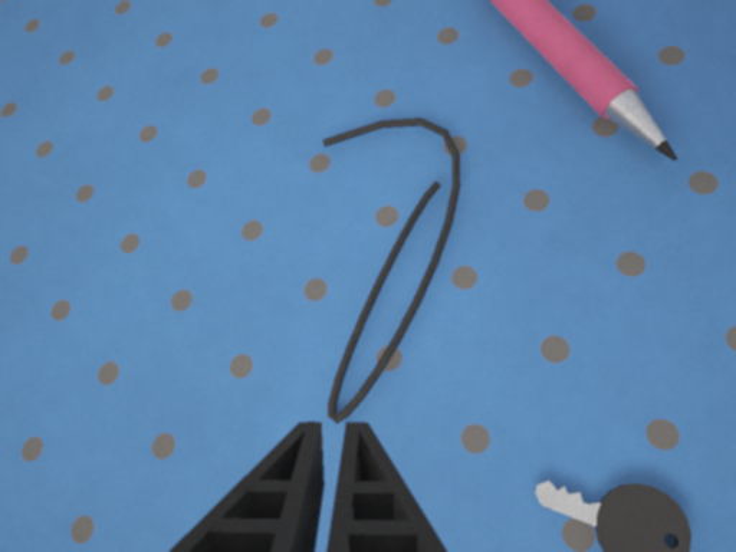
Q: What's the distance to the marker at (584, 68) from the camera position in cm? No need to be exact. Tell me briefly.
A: 22 cm.
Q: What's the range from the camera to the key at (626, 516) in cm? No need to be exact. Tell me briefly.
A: Maybe 17 cm.
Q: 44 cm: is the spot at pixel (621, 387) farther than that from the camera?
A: no
